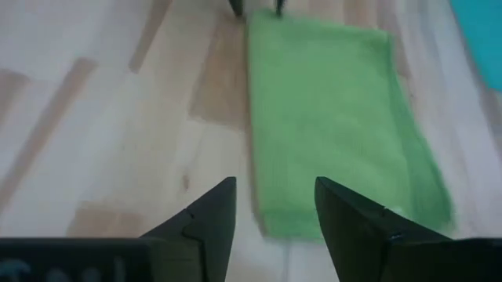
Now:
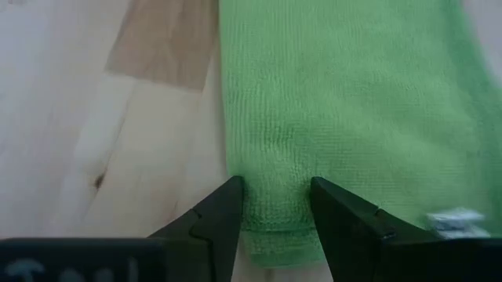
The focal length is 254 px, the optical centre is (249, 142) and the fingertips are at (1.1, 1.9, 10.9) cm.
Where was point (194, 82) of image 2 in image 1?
[238, 124]
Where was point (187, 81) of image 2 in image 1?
[235, 124]
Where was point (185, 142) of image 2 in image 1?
[233, 162]
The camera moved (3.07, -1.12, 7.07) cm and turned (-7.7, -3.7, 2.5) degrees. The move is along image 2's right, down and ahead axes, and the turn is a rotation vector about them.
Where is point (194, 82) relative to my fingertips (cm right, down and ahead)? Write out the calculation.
In image 1: (238, 124)
Lens distortion: small
With the camera's turn undone = (238, 124) rotated by (7.7, 3.7, -2.5) degrees = (253, 89)
Disparity in x = 253 - 194 = 59 px
Pixels from centre = 253 - 249 = 4 px
Depth = (focal length * move right - pixels from centre * move ahead) / disparity = (254 * 3.07 - 4 * 7.07) / 59 = (779.78 - 28.28) / 59 = 751.5 / 59 = 12.7 cm
Right of the camera = (x - centre x) * depth / focal length = (194 - 249) * 12.7 / 254 = -2.8 cm
Down from the camera = (y - centre y) * depth / focal length = (82 - 142) * 12.7 / 254 = -3.0 cm
Offset = (right, down, depth) - fingertips = (-2.8, -3.0, 12.7) - (1.1, 1.9, 10.9) = (-3.9, -4.9, 1.8) cm
Between the fingers? no
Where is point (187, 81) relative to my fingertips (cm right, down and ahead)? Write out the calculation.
In image 1: (235, 124)
Lens distortion: small
With the camera's turn undone = (235, 124) rotated by (7.7, 3.7, -2.5) degrees = (250, 89)
Disparity in x = 250 - 187 = 63 px
Pixels from centre = 250 - 249 = 1 px
Depth = (focal length * move right - pixels from centre * move ahead) / disparity = (254 * 3.07 - 1 * 7.07) / 63 = (779.78 - 7.07) / 63 = 772.71 / 63 = 12.3 cm
Right of the camera = (x - centre x) * depth / focal length = (187 - 249) * 12.3 / 254 = -3.0 cm
Down from the camera = (y - centre y) * depth / focal length = (81 - 142) * 12.3 / 254 = -3.0 cm
Offset = (right, down, depth) - fingertips = (-3.0, -3.0, 12.3) - (1.1, 1.9, 10.9) = (-4.1, -4.9, 1.4) cm
Between the fingers? no
